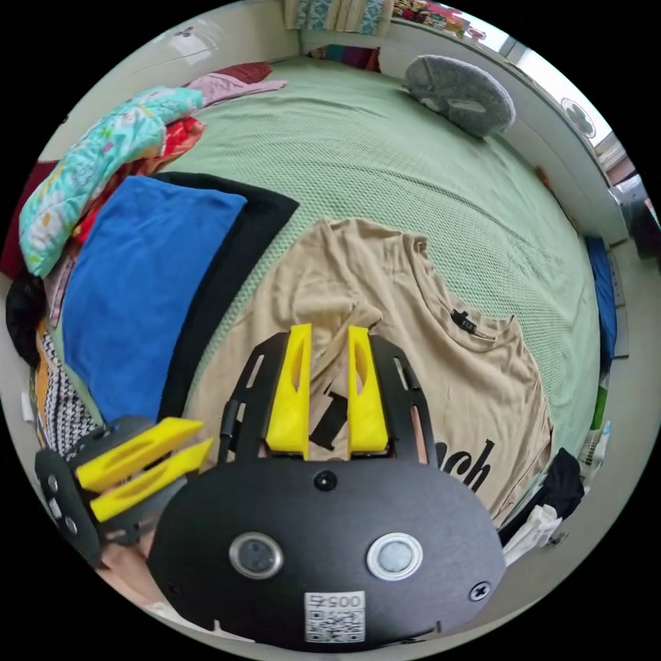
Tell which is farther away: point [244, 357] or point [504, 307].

point [504, 307]

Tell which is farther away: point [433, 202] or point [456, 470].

point [433, 202]

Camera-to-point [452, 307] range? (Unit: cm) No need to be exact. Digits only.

19

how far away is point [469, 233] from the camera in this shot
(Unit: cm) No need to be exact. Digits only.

22

